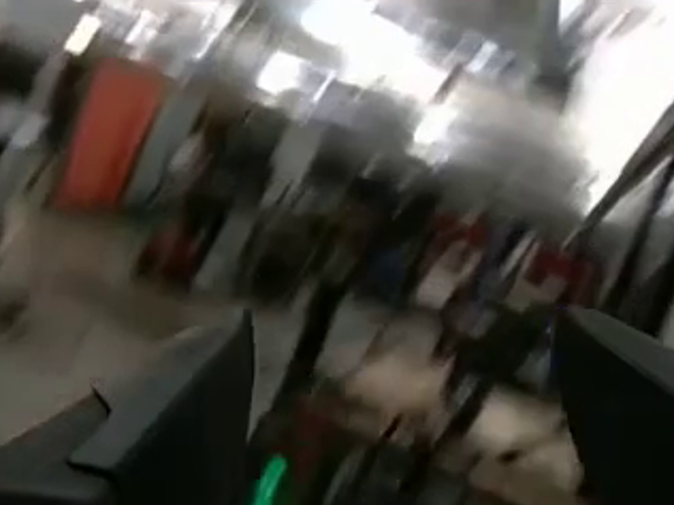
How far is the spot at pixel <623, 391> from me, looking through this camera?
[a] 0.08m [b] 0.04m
a
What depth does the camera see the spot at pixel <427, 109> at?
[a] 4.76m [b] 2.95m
a
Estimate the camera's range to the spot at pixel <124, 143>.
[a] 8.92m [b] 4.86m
b
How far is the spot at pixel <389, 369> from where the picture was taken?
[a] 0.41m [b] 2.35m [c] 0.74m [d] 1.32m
b
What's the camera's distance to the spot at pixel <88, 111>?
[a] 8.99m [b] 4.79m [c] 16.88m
b
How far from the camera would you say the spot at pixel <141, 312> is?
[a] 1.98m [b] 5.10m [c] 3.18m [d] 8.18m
b
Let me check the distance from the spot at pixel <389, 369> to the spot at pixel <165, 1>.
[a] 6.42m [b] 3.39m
b
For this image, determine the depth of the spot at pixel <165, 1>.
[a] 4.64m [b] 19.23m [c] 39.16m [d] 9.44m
a
